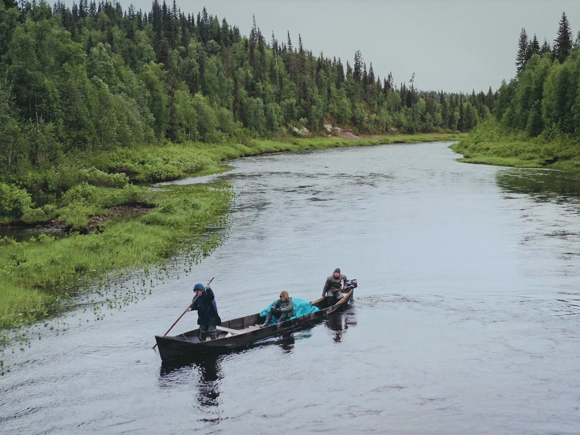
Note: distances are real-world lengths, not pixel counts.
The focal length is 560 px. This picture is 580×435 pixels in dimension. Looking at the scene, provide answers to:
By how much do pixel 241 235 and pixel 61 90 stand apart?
4472 centimetres

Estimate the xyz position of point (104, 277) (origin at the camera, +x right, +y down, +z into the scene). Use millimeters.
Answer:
(-8873, 2868, 26940)

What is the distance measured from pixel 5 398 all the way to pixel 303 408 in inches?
322

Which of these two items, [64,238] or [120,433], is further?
[64,238]

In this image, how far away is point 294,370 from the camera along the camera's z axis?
1758cm

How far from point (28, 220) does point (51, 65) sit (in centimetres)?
3869

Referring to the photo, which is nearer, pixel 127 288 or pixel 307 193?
pixel 127 288

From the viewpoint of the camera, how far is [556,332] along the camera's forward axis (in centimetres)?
2012

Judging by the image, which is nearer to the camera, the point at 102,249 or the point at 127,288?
the point at 127,288

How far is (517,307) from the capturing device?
2298 centimetres

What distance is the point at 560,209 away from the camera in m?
43.7

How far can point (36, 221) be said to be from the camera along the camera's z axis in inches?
1498

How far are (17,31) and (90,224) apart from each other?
40.1 m

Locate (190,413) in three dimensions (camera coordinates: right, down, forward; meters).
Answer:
(-2.65, 5.24, 14.97)

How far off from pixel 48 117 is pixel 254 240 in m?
43.4

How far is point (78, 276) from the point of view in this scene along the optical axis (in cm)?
2684

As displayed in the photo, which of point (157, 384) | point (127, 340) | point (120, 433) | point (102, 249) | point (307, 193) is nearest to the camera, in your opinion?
point (120, 433)

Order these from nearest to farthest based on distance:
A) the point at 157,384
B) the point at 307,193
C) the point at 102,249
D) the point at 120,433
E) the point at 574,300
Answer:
the point at 120,433 < the point at 157,384 < the point at 574,300 < the point at 102,249 < the point at 307,193

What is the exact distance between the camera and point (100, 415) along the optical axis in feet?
48.3

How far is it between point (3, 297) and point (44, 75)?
51087 mm

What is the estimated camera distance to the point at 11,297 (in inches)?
901

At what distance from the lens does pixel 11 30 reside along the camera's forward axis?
238 ft

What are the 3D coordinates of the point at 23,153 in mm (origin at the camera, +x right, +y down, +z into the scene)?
(-24275, -5823, 51357)
